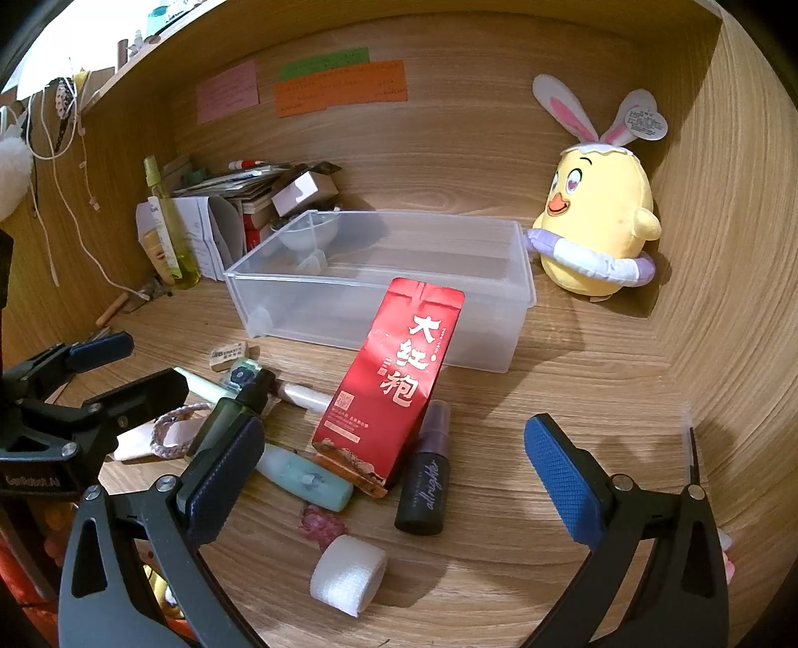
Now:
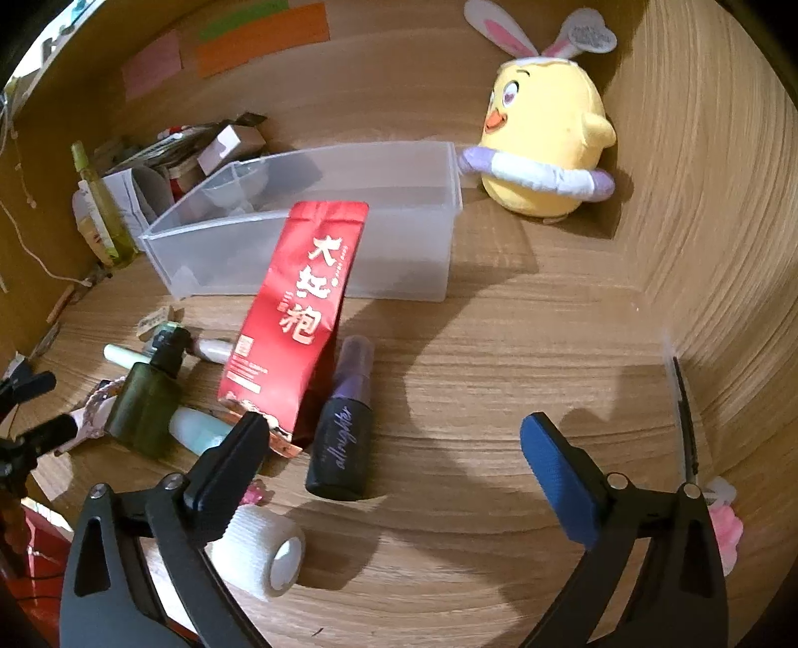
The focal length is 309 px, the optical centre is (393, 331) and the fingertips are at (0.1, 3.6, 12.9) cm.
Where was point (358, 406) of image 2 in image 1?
[442, 459]
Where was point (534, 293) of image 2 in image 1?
[580, 370]
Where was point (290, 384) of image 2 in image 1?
[389, 439]
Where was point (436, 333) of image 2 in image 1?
[499, 401]
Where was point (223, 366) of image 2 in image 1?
[307, 411]
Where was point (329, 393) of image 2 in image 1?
[416, 448]
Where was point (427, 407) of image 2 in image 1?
[490, 463]
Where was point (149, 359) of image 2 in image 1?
[234, 395]
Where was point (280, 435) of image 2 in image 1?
[373, 479]
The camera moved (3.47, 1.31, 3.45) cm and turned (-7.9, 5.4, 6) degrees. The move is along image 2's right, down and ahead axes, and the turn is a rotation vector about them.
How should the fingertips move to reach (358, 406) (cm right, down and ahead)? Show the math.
Match in image 1: (442, 459)
Lens distortion: too large to triangulate
Depth ≈ 14.2 cm
Right of the camera = (x − centre x) × depth / focal length = (358 − 393) × 14.2 / 309 = -1.6 cm
Down from the camera = (y − centre y) × depth / focal length = (406 − 331) × 14.2 / 309 = 3.4 cm
Offset = (right, down, depth) − fingertips = (-1.6, 3.4, 14.2) − (0.1, 3.6, 12.9) = (-1.7, -0.2, 1.3) cm
Between the fingers? maybe
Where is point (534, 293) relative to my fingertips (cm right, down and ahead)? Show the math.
Match in image 1: (580, 370)
Lens distortion: too large to triangulate
Depth ≈ 21.5 cm
Right of the camera ≈ 10.7 cm
Down from the camera ≈ -2.8 cm
Offset = (right, down, depth) − fingertips = (10.7, -2.8, 21.5) − (0.1, 3.6, 12.9) = (10.6, -6.4, 8.6) cm
Between the fingers? no
